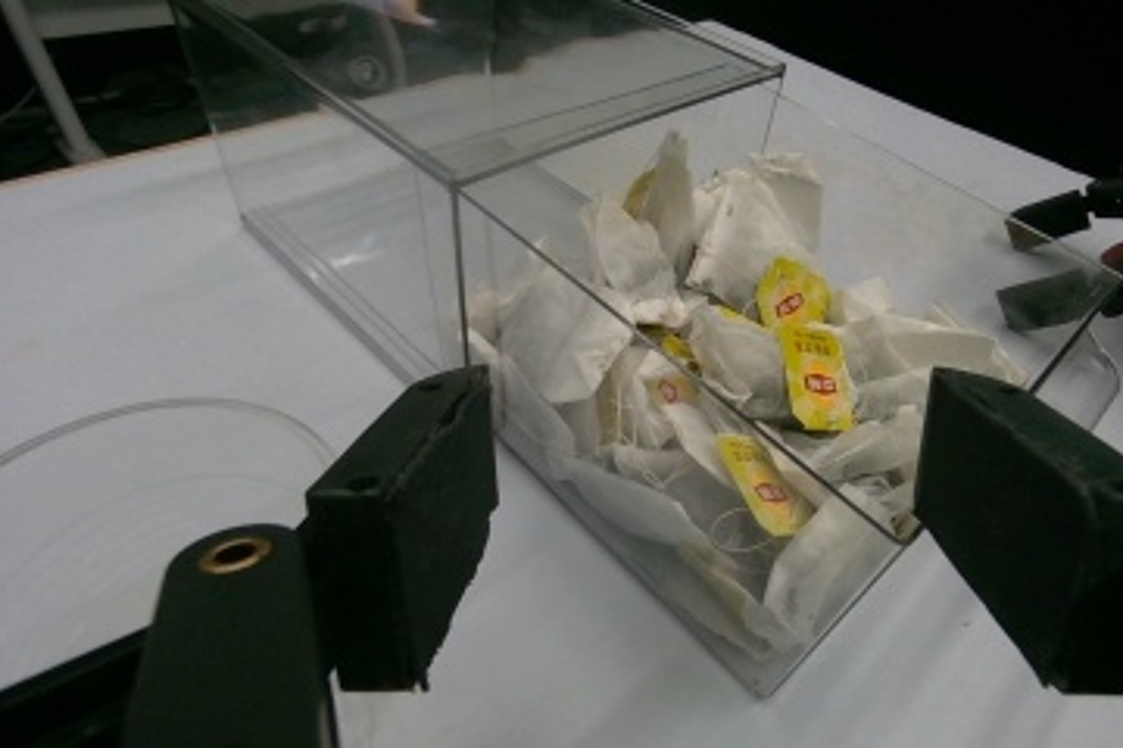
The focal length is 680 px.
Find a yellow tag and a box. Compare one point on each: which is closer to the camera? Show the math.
Yellow tag: pixel (781, 509), depth ≈ 18.3 cm
Box: pixel (544, 185), depth ≈ 20.9 cm
Depths: 18.3 < 20.9
Closer to the camera: yellow tag
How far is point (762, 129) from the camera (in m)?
0.272
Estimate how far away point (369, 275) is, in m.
0.250
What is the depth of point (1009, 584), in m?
0.080
